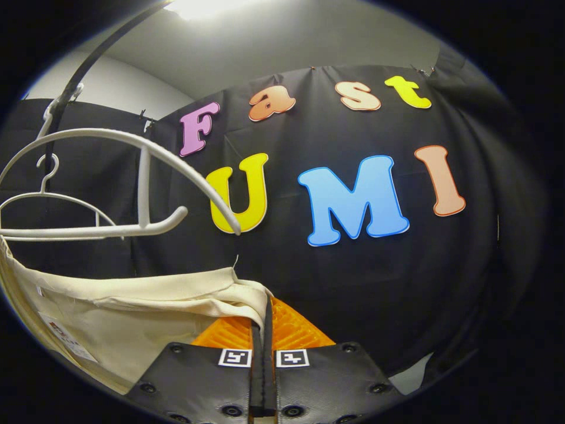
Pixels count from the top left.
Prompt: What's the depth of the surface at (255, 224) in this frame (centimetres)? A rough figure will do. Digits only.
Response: 64

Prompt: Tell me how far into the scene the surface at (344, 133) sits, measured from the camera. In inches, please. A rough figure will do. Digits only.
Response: 24

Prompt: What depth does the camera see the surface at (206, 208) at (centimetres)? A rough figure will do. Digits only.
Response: 71

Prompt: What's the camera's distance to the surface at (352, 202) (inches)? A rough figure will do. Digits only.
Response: 22

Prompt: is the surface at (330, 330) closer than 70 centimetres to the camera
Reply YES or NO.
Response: YES

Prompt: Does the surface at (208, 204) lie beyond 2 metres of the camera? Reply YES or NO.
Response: NO

